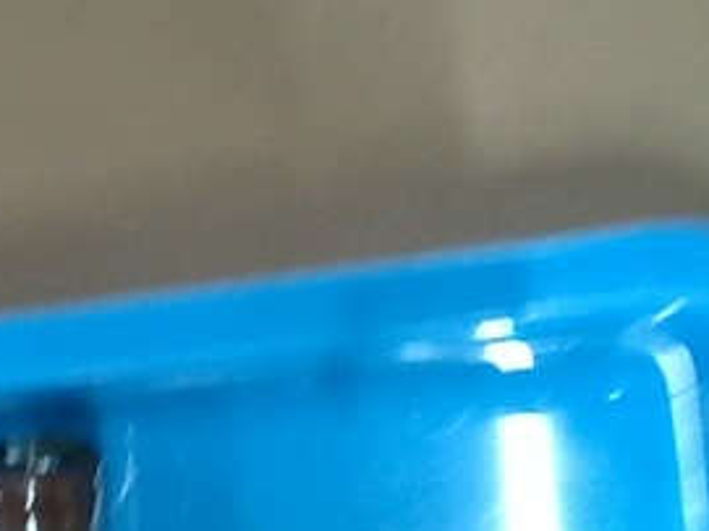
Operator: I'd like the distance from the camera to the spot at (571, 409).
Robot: About 21.8 centimetres
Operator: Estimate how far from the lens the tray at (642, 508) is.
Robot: About 22.1 centimetres
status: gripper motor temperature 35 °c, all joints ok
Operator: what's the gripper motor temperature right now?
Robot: 35 °c
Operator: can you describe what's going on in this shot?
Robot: a shiny blue plastic tray or bin sits on a plain brownish-grey surface, with bright light reflecting off it. part of a dark, reddish-brown object pokes into view at one edge. nothing else stands out, and the whole thing is a bit out of focus.
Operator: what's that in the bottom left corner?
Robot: it's a dark reddish-brown thing with a shiny, blackish top, but it's too cut off and blurry to say exactly what it is.
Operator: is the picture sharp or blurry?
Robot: pretty blurry
